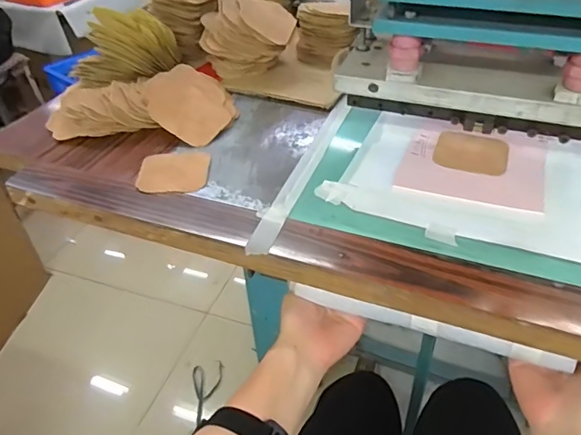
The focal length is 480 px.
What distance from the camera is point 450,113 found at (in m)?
0.528

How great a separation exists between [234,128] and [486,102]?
316 mm

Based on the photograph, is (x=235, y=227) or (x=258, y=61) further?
(x=258, y=61)

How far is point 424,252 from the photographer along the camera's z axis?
45.0 centimetres

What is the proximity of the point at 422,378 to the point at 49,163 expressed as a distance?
0.633 meters

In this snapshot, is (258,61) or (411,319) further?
(258,61)

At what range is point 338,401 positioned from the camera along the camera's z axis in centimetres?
69.7

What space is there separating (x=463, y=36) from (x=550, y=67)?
0.395 ft

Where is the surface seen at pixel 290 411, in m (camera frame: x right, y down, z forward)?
(0.000, 0.165, 0.409)

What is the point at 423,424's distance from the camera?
23.36 inches

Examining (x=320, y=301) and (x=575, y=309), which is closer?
(x=575, y=309)

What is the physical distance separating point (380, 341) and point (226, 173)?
0.853m

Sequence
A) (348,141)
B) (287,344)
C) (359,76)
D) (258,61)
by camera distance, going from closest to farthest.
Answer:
(287,344)
(359,76)
(348,141)
(258,61)

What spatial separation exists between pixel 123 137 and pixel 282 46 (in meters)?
0.267

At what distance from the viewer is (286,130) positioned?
0.633 meters

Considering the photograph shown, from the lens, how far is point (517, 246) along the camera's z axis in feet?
1.477

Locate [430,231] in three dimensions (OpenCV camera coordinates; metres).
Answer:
(0.138, 0.014, 0.471)

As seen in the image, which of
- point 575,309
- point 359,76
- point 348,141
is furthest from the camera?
point 348,141

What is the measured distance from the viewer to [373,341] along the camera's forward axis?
49.93 inches

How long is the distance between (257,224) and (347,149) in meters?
0.172

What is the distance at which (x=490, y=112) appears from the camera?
46.7 centimetres

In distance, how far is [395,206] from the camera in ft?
1.659

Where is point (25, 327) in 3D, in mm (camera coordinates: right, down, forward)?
(-717, 297, 1295)
